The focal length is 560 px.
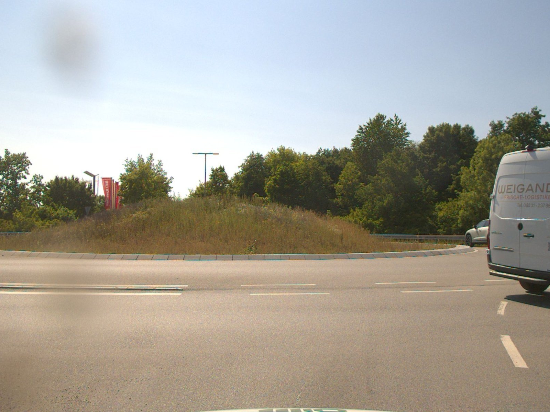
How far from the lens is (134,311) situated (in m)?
8.22

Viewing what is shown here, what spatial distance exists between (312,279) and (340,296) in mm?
2661

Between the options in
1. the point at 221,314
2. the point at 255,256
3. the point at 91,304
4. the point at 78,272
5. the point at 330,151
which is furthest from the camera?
the point at 330,151

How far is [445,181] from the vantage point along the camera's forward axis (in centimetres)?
6540

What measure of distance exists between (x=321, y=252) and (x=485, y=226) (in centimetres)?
921

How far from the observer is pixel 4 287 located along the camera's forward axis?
10.9m

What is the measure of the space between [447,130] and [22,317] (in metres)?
66.3

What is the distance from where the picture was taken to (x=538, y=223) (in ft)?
30.4

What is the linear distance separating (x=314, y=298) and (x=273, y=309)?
1248 mm

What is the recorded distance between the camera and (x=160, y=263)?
16399 mm

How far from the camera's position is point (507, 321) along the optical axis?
7.78 metres

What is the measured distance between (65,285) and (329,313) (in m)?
5.92

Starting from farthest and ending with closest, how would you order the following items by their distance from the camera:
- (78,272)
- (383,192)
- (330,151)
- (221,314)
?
(330,151) > (383,192) > (78,272) > (221,314)

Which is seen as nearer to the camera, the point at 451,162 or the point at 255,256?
the point at 255,256

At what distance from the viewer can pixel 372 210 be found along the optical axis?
55.4 m

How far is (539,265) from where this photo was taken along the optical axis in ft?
30.3

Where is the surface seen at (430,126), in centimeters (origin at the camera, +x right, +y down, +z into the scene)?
(1962, -964, 7022)

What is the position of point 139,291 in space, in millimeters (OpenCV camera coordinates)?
(-2521, 1524, 10339)

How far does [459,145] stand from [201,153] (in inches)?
1301

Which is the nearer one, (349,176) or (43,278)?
(43,278)

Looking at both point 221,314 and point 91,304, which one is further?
point 91,304

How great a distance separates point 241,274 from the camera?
13.3m

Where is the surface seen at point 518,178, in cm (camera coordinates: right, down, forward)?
(428, -46, 977)
